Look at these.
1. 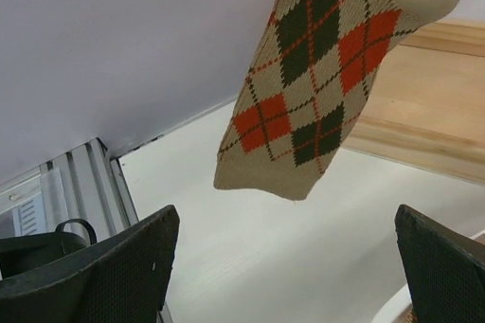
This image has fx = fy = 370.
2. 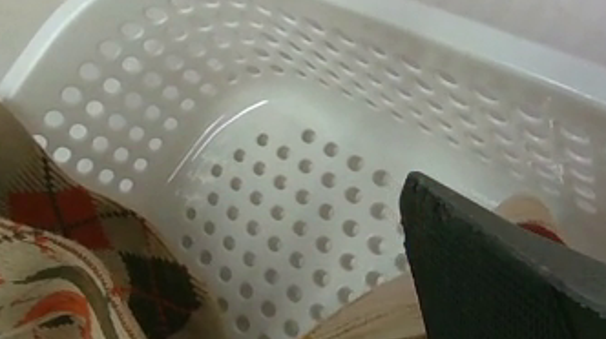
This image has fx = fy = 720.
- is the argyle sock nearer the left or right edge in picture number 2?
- left
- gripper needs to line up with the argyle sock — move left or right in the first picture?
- right
